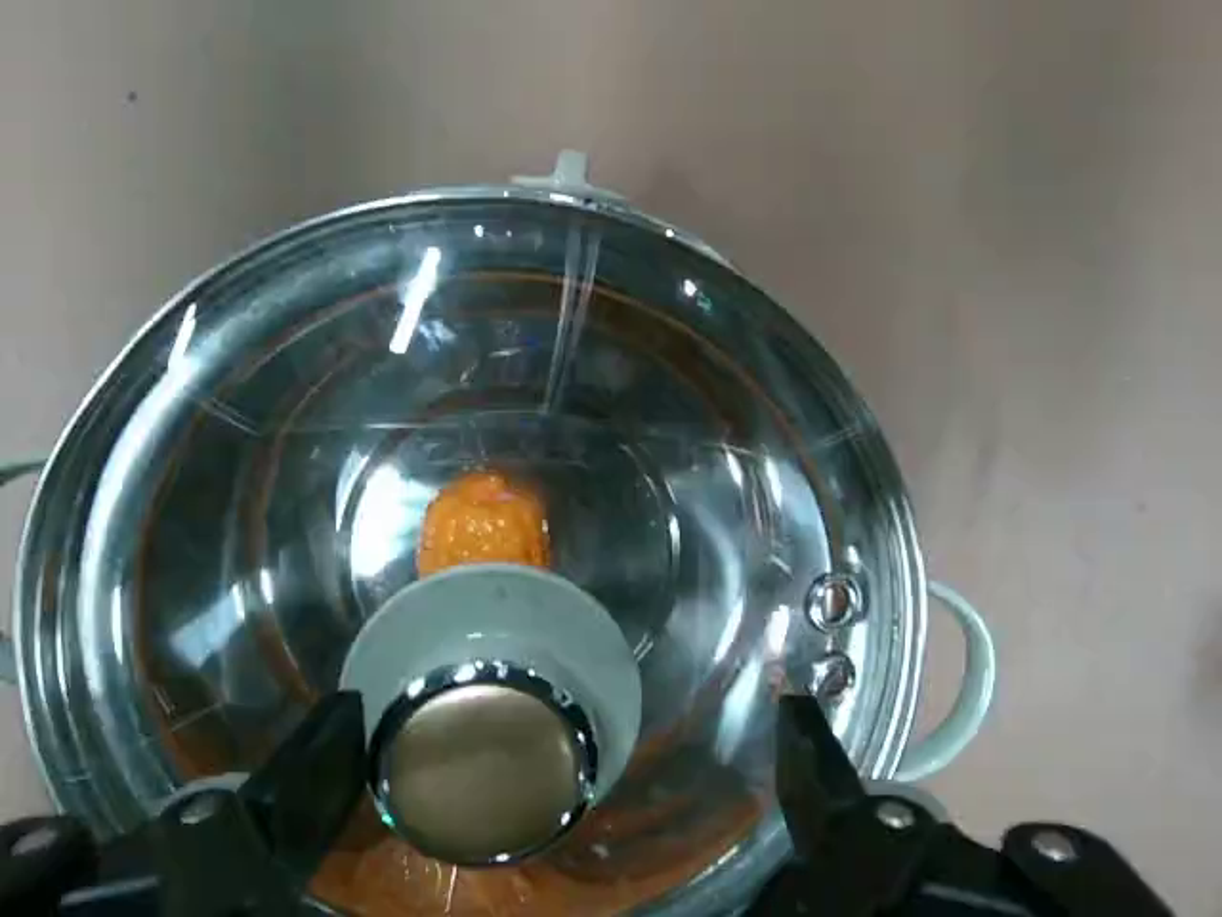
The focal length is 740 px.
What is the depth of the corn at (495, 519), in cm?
23.0
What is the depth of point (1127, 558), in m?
0.362
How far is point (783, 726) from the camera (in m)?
0.133
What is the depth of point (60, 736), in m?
0.194
